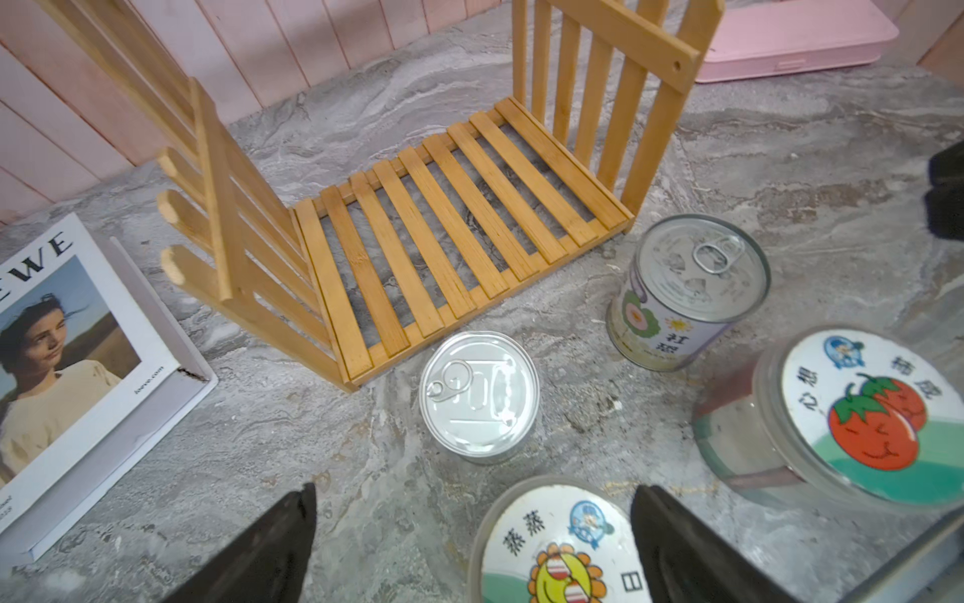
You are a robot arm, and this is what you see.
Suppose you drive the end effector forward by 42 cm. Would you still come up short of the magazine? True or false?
False
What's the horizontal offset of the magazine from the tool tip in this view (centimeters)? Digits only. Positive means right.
-32.0
